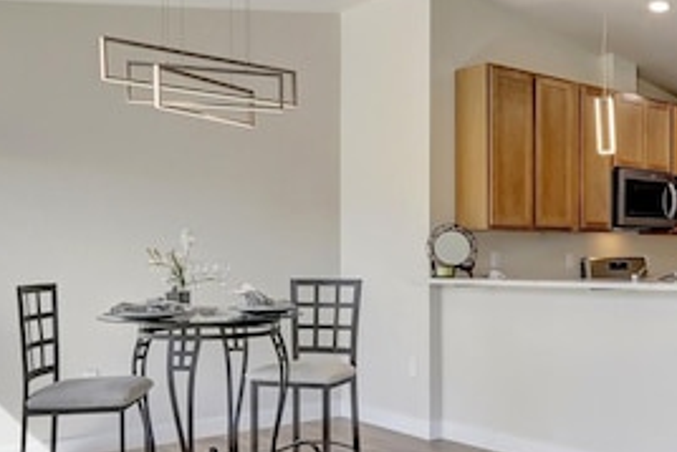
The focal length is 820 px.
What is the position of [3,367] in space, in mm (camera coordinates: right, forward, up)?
(-1732, 4650, -759)

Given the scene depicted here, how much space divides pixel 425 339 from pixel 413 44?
1.83 meters

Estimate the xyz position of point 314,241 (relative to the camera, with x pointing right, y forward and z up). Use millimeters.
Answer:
(-136, 5594, -107)

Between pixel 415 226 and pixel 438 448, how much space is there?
135 cm

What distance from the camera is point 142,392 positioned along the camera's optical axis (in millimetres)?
3537

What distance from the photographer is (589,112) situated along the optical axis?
5.40m

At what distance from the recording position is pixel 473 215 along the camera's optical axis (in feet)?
16.3

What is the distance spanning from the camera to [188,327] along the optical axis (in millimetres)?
3483

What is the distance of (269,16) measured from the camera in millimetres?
5505

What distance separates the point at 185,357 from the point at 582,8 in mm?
3262

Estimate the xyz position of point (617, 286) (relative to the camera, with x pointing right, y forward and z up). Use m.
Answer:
(1.38, 3.87, -0.30)

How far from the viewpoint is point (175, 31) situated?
16.9 feet

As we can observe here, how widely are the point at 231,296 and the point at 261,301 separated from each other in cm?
138

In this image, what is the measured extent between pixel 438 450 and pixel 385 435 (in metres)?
0.51

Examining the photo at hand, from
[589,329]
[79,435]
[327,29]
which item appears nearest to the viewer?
[589,329]

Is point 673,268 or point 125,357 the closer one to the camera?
point 125,357

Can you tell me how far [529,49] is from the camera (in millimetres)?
5494

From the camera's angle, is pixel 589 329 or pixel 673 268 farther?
pixel 673 268

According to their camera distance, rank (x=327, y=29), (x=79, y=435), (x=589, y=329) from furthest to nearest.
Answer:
(x=327, y=29) > (x=79, y=435) > (x=589, y=329)

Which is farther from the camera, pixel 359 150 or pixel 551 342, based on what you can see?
pixel 359 150

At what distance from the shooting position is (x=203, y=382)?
17.2 ft

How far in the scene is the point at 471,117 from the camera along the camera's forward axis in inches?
197

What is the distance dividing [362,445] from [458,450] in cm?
58
